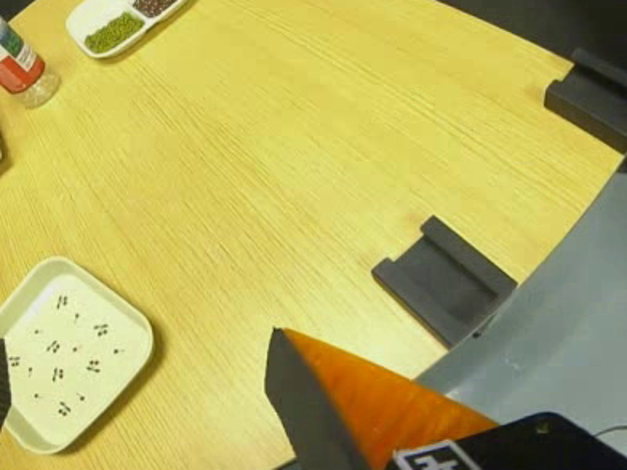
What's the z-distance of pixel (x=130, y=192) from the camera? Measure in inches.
15.7
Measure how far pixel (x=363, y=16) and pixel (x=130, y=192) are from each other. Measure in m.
0.264
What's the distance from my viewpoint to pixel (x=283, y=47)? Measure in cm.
42.0
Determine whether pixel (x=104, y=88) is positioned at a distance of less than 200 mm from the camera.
no
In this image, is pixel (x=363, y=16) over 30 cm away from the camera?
yes
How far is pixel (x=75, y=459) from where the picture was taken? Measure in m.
0.303
